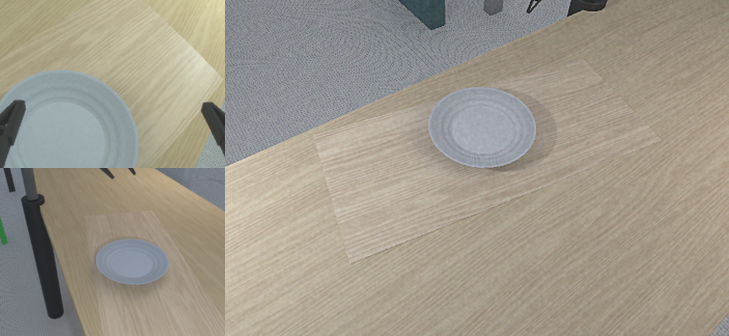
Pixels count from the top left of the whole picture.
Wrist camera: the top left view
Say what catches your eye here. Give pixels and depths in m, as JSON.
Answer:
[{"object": "plate", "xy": [69, 143], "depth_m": 0.352}]

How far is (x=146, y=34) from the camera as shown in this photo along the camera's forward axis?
1.522 ft

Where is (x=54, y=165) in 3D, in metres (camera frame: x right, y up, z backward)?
(-0.074, -0.106, -0.336)

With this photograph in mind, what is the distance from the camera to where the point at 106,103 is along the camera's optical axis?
1.245 feet

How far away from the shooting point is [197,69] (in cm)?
46.4

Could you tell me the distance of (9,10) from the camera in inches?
16.24

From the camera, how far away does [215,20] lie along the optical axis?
53.1cm

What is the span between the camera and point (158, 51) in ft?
1.496

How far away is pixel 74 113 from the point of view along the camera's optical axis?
371 millimetres

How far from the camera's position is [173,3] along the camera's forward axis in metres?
0.516
